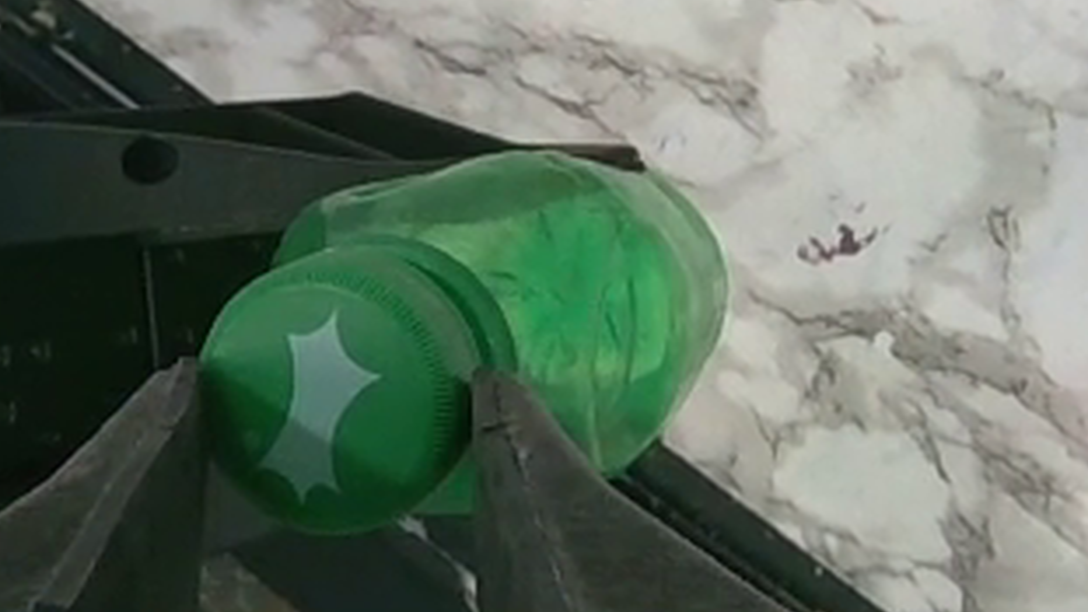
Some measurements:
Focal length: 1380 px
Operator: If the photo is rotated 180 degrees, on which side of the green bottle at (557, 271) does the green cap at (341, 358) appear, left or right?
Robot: right
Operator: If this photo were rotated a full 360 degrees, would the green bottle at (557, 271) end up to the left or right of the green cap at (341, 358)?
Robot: right
